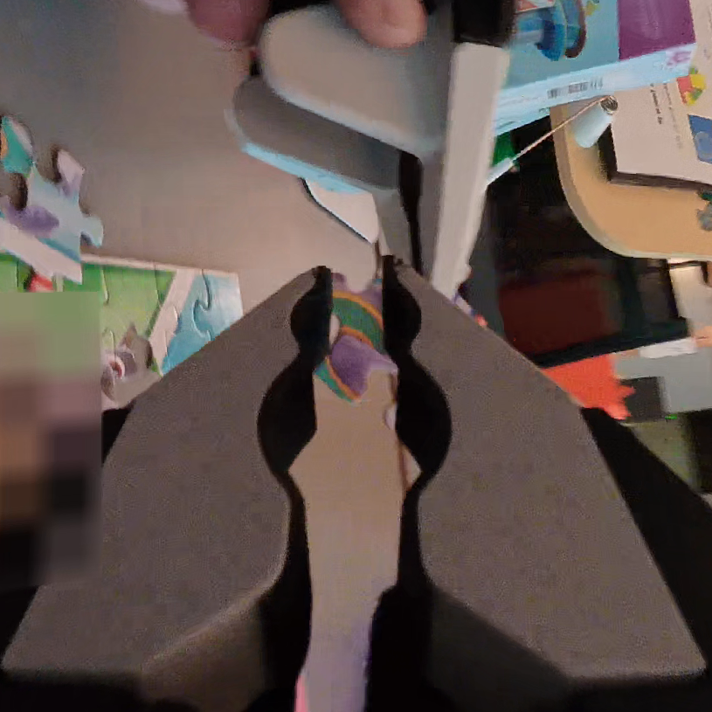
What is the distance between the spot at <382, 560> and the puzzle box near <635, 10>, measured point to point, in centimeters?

34.2

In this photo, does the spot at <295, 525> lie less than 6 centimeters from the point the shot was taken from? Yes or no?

no

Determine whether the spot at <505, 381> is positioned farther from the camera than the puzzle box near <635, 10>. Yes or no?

no

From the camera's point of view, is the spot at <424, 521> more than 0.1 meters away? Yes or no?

no

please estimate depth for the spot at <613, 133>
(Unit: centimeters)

39.1

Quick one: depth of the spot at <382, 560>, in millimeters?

462

